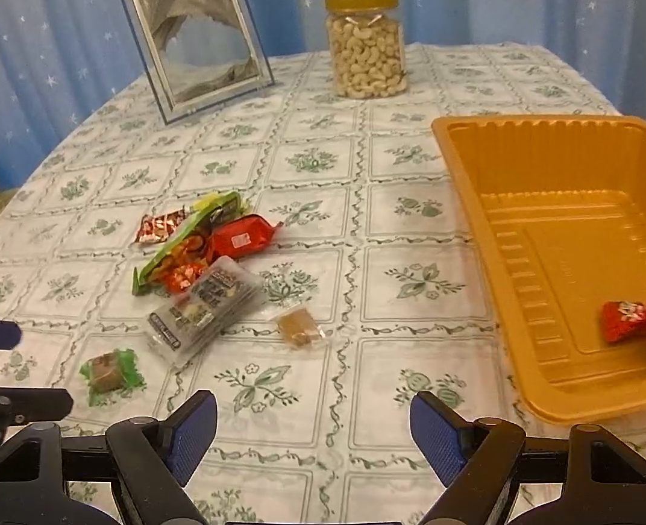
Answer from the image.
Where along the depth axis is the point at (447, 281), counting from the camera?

294 mm

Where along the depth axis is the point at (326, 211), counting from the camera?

375 mm

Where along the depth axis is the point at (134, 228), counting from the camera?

402 mm

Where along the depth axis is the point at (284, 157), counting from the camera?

451 mm

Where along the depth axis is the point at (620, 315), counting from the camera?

229 mm

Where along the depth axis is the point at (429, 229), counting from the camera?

338 mm

